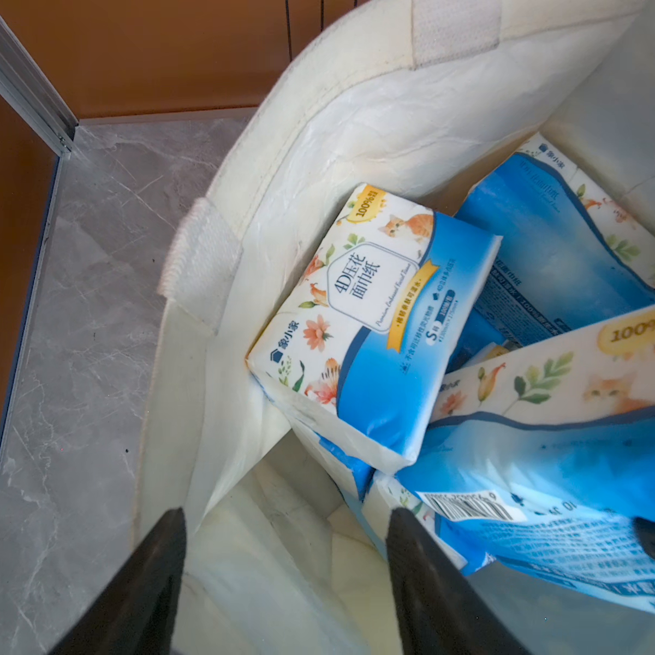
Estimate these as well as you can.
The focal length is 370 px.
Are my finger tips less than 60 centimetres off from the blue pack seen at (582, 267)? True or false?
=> true
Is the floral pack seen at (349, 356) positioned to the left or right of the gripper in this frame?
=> right
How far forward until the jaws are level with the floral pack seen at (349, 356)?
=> 9.4 centimetres
